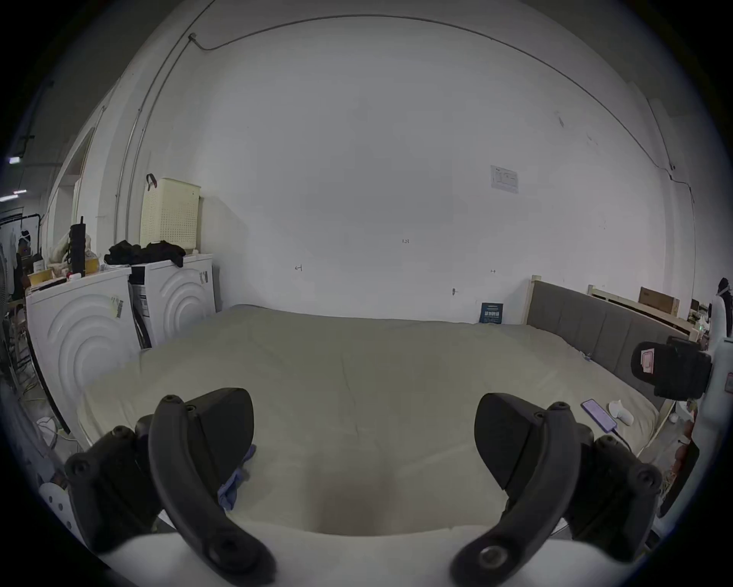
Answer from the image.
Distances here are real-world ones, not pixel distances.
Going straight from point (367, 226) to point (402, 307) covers 0.53 m.
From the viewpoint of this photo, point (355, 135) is 1.11 m away.
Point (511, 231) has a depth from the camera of 1.21 m.
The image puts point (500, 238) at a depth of 1.22 m.
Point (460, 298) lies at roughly 1.31 m from the camera.
